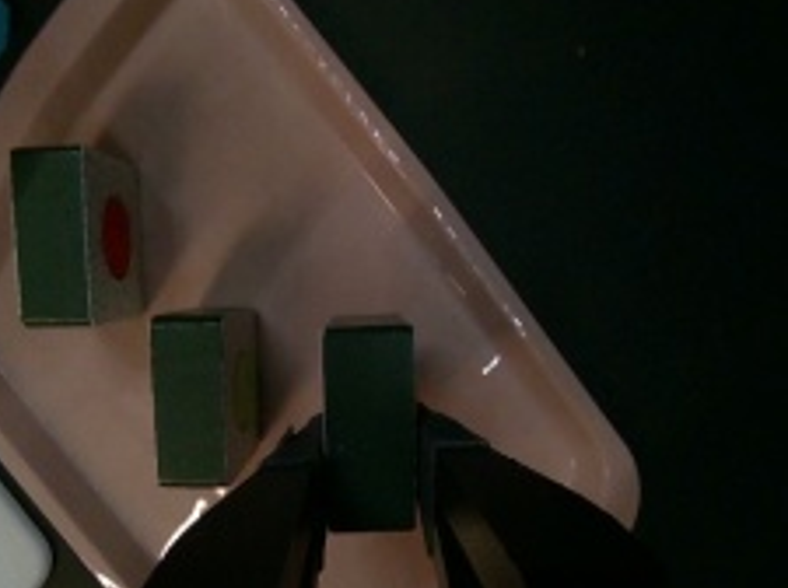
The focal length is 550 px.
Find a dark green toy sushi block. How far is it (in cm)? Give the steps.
Location: (75, 211)
Opposite edges: (17, 237), (139, 233)
Apparent span = √((139 − 17)² + (237 − 233)²) = 122 px
Actual span ≈ 3.4 cm
Distance = focal length × actual span ÷ apparent span = 550 × 3.4 ÷ 122 = 15.3 cm
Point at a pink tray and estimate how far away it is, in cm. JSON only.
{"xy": [271, 183], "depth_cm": 17.0}
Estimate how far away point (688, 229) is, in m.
0.170
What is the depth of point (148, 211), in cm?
17.4
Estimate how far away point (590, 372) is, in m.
0.176
